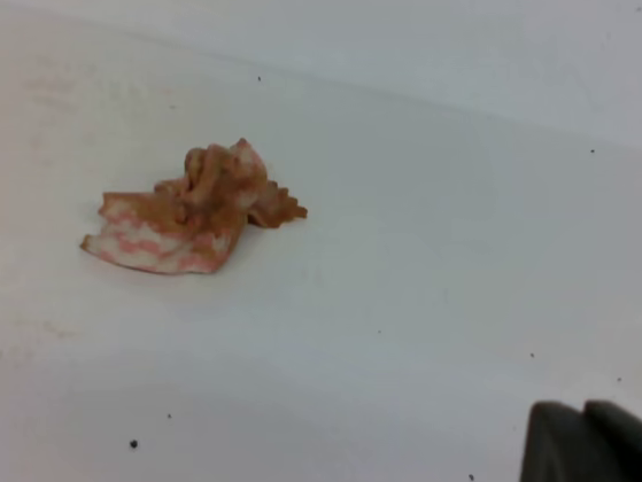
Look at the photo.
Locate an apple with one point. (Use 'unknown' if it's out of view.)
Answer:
unknown
